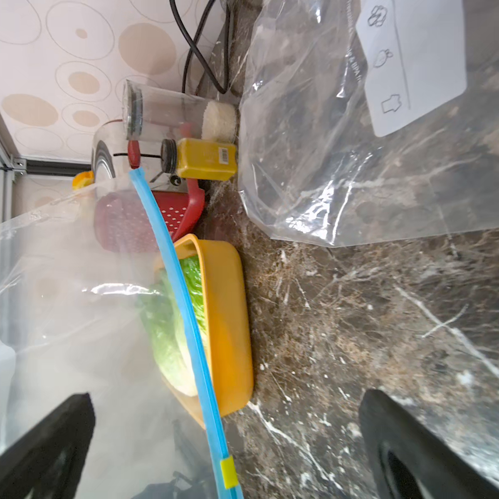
- With the camera looking straight north, which compass direction, west or east, leads from the yellow bottle at pixel x=195, y=158 toward the white label at pixel x=411, y=33?
1) west 2) east
- 2) east
- If you number the objects in this photo along a horizontal line so that the yellow bottle at pixel x=195, y=158 gets a larger number than the white label at pixel x=411, y=33, do you start counting from the right or left?
1) right 2) left
- 1) right
